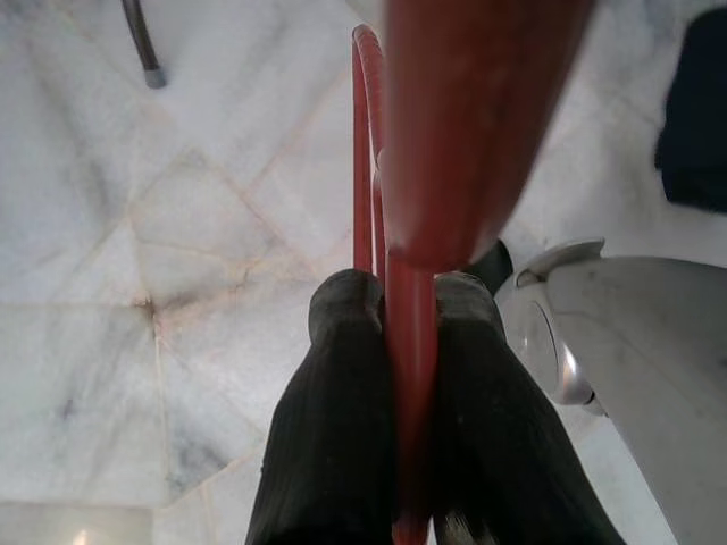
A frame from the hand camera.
(1) dist the point at column 477, row 390 to the point at column 650, row 110?
a: 113.3 centimetres b: 64.4 centimetres
Solution: b
(2) Compute the norm of the vector from the point at column 126, row 133 to the point at column 436, row 243.
a: 165.3 centimetres b: 67.6 centimetres c: 105.8 centimetres d: 43.3 centimetres
Solution: b
(3) Depth reading at the point at column 436, row 243?
a: 13.2 centimetres b: 7.4 centimetres c: 23.7 centimetres
Solution: b
(4) Could you estimate how far the point at column 126, row 133 is from the camera?
a: 106.8 centimetres b: 62.4 centimetres
Solution: b
(5) In terms of distance from the camera, by what margin does the point at column 94, row 436 exceed the point at column 650, row 110?
a: 6.1 centimetres b: 10.8 centimetres
Solution: b
(6) need distance the point at column 94, row 436 to the point at column 175, row 226
a: 33.7 centimetres b: 17.4 centimetres c: 9.0 centimetres
Solution: a
(7) Is it the point at column 477, row 390 or the point at column 175, row 226 that's farther from the camera?
a: the point at column 175, row 226 b: the point at column 477, row 390
Solution: a
(8) Tell me the distance between the camera and the point at column 242, row 144.
a: 116.5 centimetres b: 60.7 centimetres
Solution: b
